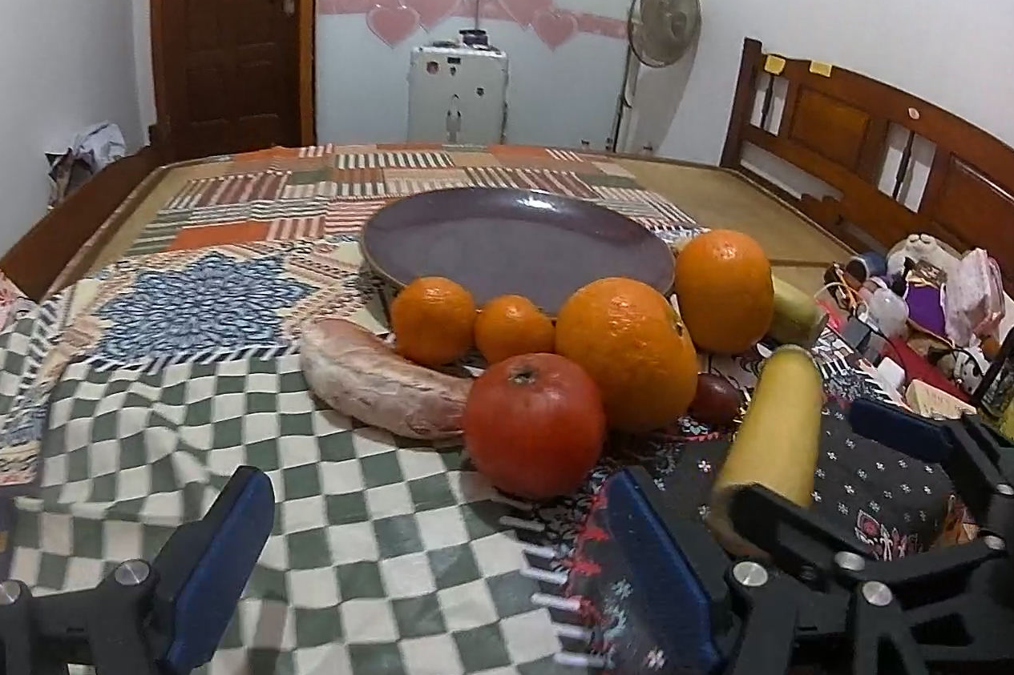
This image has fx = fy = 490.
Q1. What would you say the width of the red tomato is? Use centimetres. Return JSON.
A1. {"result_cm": 4.6}

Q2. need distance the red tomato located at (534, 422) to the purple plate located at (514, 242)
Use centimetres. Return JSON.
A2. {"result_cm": 20.3}

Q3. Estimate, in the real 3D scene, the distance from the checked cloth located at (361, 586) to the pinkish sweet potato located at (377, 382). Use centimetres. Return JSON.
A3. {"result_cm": 7.6}

